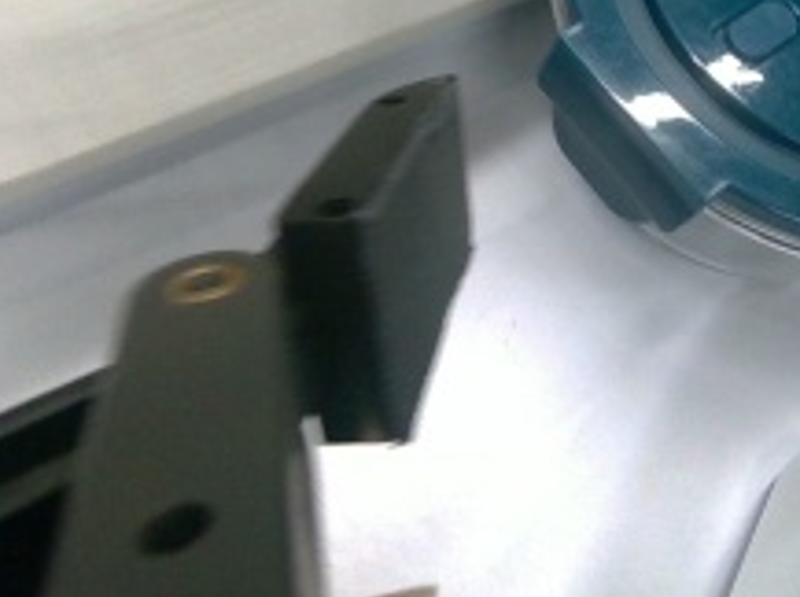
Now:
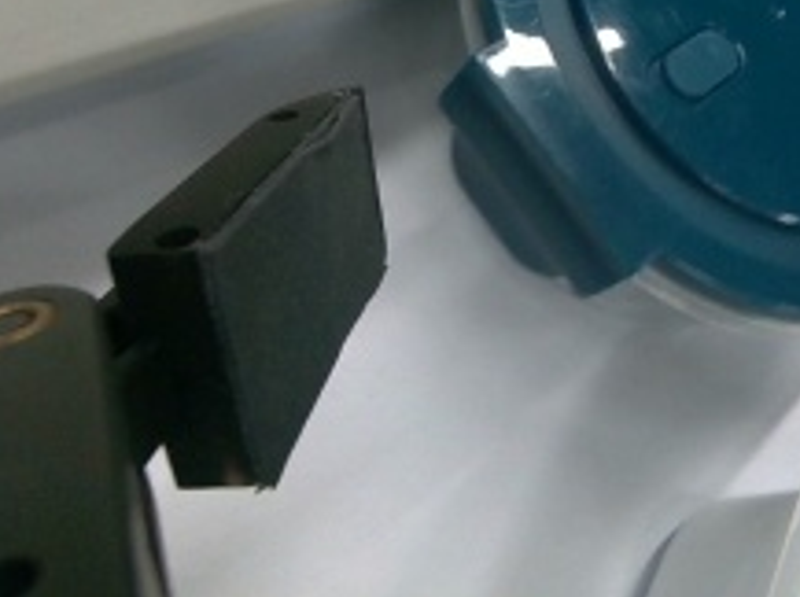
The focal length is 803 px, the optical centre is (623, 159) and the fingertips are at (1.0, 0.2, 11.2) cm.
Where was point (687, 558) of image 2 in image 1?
[796, 486]
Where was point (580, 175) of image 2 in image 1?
[653, 125]
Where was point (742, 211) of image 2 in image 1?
out of view
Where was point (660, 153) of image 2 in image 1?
[725, 105]
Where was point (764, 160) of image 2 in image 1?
out of view
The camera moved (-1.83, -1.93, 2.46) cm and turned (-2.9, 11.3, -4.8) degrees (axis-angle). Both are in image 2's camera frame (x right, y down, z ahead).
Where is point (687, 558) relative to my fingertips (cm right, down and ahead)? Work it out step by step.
In image 1: (796, 486)
Lens distortion: small
Without the rotation = (796, 486) rotated by (2.9, -11.3, 4.8) degrees = (608, 440)
Disparity in y = 440 - 558 = -118 px
Pixels from centre = 440 - 159 = 281 px
Depth = (focal length * move down - pixels from centre * move ahead) / disparity = (803 * (-1.93) - 281 * 2.46) / (-118) = (-1549.79 - 691.26) / (-118) = -2241.05 / (-118) = 19.0 cm
Right of the camera = (x - centre x) * depth / focal length = (687 - 623) * 19.0 / 803 = 1.5 cm
Down from the camera = (y - centre y) * depth / focal length = (558 - 159) * 19.0 / 803 = 9.4 cm
From the fingertips = (right, down, depth) - fingertips = (1.5, 9.4, 19.0) - (1.0, 0.2, 11.2) = (0.5, 9.2, 7.8) cm
If I closed now, would that point be between the fingertips? no
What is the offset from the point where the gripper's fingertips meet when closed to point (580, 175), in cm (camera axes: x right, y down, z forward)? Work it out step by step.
In image 1: (653, 125)
Lens distortion: small
Without the rotation = (653, 125) rotated by (2.9, -11.3, 4.8) degrees = (498, 79)
Disparity in y = 79 - 175 = -96 px
Pixels from centre = 79 - 159 = -80 px
Depth = (focal length * move down - pixels from centre * move ahead) / disparity = (803 * (-1.93) - (-80) * 2.46) / (-96) = (-1549.79 - (-196.8)) / (-96) = -1352.99 / (-96) = 14.1 cm
Right of the camera = (x - centre x) * depth / focal length = (580 - 623) * 14.1 / 803 = -0.8 cm
Down from the camera = (y - centre y) * depth / focal length = (175 - 159) * 14.1 / 803 = 0.3 cm
From the fingertips = (right, down, depth) - fingertips = (-0.8, 0.3, 14.1) - (1.0, 0.2, 11.2) = (-1.8, 0.1, 2.9) cm
If I closed now, would that point be between the fingertips? no
